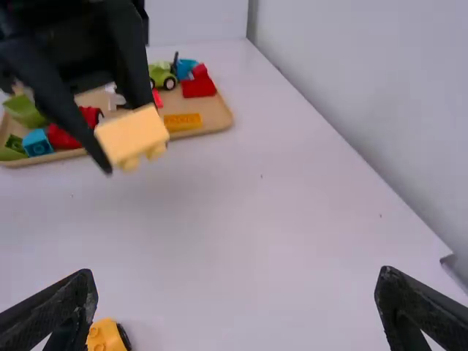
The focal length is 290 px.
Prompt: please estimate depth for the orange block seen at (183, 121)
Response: 47.6cm

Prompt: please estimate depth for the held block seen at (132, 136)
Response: 15.1cm

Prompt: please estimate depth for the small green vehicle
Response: 56.7cm

